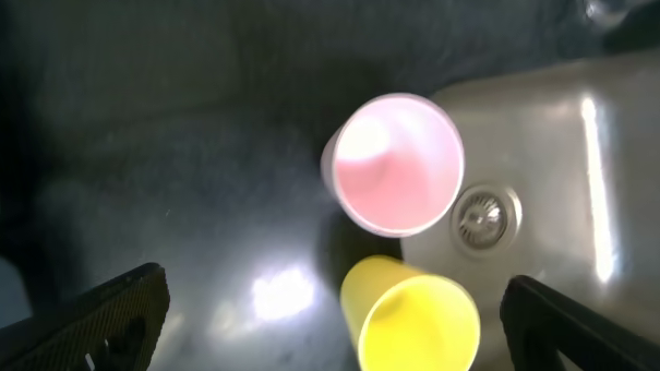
The spot at pixel [145, 142] is how far from the camera in cm? Answer: 23.9 cm.
How do the spot at pixel [596, 10] and the spot at pixel [151, 10] compare, which is closer to the camera? Answer: The spot at pixel [151, 10].
Depth of the spot at pixel [445, 327] from the viewer in cm? Answer: 23.9 cm.
please estimate depth for the spot at pixel [159, 239]
Measure in cm. Answer: 24.4 cm.
How far from the camera would you say the spot at pixel [374, 152] is in cm? Answer: 27.7 cm.
